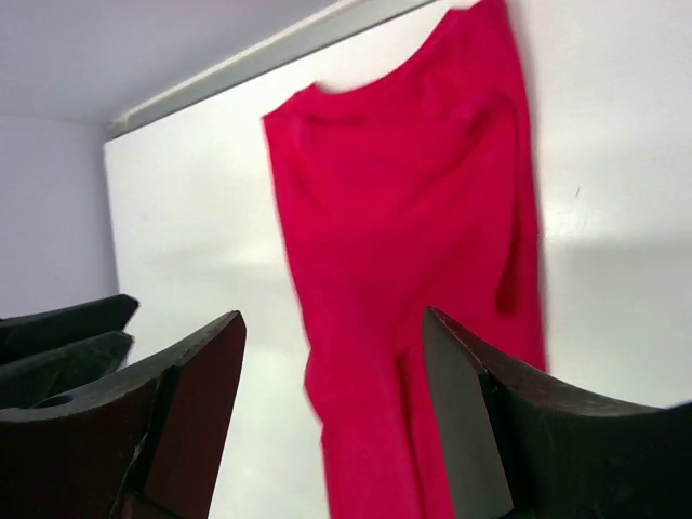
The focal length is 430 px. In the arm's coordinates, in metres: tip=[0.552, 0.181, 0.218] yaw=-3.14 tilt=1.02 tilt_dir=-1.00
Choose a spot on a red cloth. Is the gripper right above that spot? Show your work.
Red cloth: pixel (404, 183)
Going straight down, the gripper lands at: (520, 275)
Error right in the picture ≈ -0.087 m
Error up in the picture ≈ 0.067 m
Picture right, in the arm's axes = (cos(yaw), sin(yaw)) = (cos(-3.14), sin(-3.14)) = (-1.000, -0.002)
Picture up, in the arm's axes = (-sin(yaw), cos(yaw)) = (0.002, -1.000)
Move = error right × picture right + error up × picture up = -0.087 × (-1.000, -0.002) + 0.067 × (0.002, -1.000) = (0.087, -0.067) m
Goal = tip + move = (0.552, 0.181) + (0.087, -0.067) = (0.639, 0.114) m
Length of the move = √(0.087² + (-0.067)²) = 0.110 m
Lined up (within 0.02 m)? 0.110 ≥ 0.02, so no
